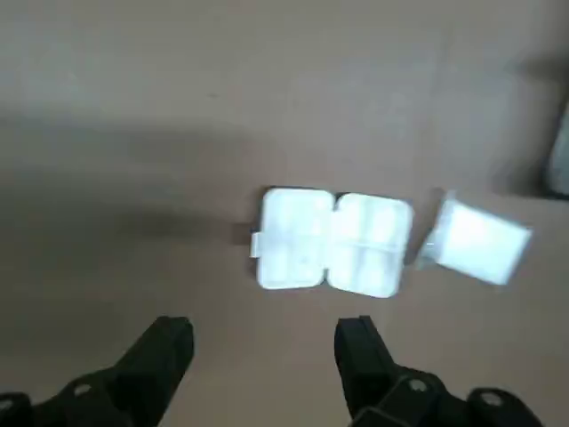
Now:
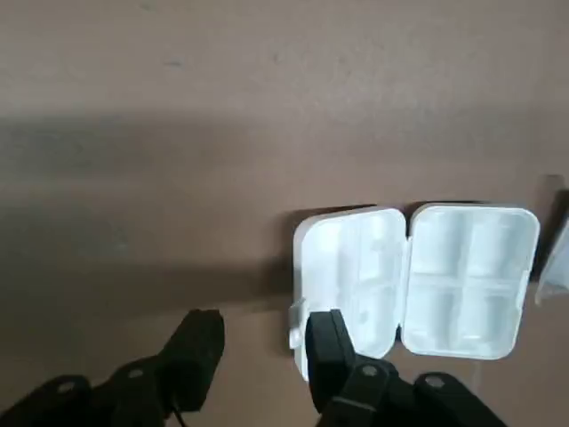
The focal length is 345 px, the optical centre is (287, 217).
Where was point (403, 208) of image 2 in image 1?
[335, 193]
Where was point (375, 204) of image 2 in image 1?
[317, 188]
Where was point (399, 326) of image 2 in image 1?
[327, 269]
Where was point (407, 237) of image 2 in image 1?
[335, 211]
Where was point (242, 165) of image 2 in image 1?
[238, 155]
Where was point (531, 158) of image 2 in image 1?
[421, 172]
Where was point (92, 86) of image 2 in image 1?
[164, 103]
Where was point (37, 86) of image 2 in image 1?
[137, 101]
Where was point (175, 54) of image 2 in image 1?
[209, 91]
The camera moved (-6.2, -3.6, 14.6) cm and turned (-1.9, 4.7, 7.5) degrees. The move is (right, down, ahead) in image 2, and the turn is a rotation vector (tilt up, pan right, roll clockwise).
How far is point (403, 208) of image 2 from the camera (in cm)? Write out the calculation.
Same point in image 1: (335, 193)
Lens distortion: small
Without the rotation = (335, 193) rotated by (1.9, -4.7, -7.5) degrees = (302, 178)
Shift in x = 302 - 403 = -101 px
Pixels from centre = 302 - 287 = 15 px
Depth = (focal length * move right - pixels from centre * move ahead) / shift = (345 * (-6.2) - 15 * 14.6) / (-101) = (-2139 - 219) / (-101) = -2358 / (-101) = 23.3 cm
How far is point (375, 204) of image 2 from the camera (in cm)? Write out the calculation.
Same point in image 1: (317, 188)
Lens distortion: small
Without the rotation = (317, 188) rotated by (1.9, -4.7, -7.5) degrees = (284, 175)
Shift in x = 284 - 375 = -91 px
Pixels from centre = 284 - 287 = -3 px
Depth = (focal length * move right - pixels from centre * move ahead) / shift = (345 * (-6.2) - (-3) * 14.6) / (-91) = (-2139 - (-43.8)) / (-91) = -2095.2 / (-91) = 23.0 cm
